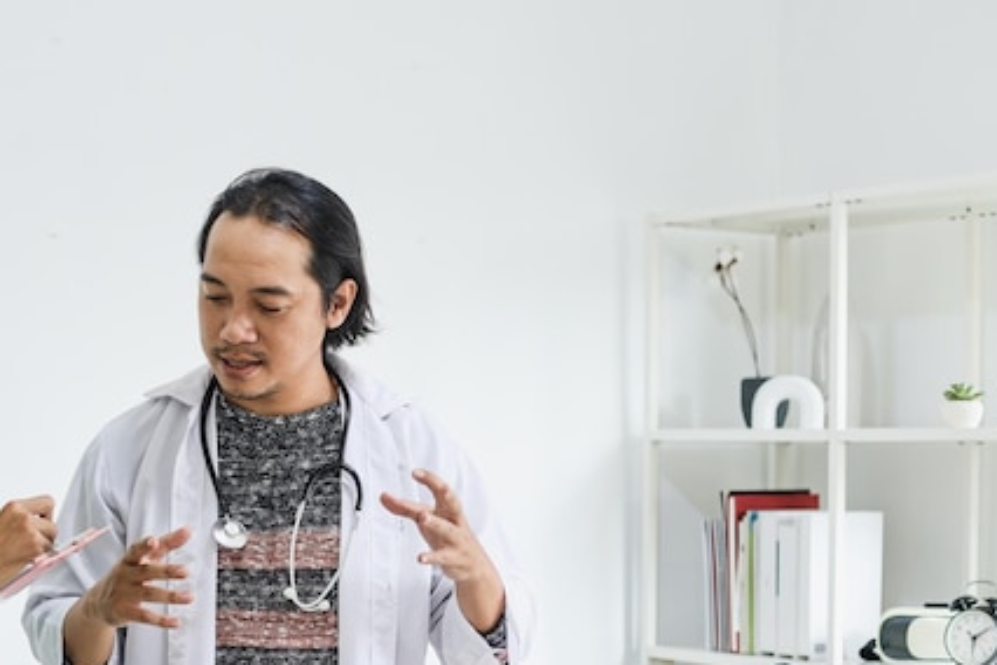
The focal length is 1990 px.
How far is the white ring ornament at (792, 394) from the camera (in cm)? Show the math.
Endpoints: (751, 406), (825, 405)
Physical span ≈ 14.9 cm
Span in the image = √((825 - 751)² + (406 - 405)²) = 74 px
Depth = focal length × physical span / span in the image = 1990 × 14.9 / 74 = 400.7 cm
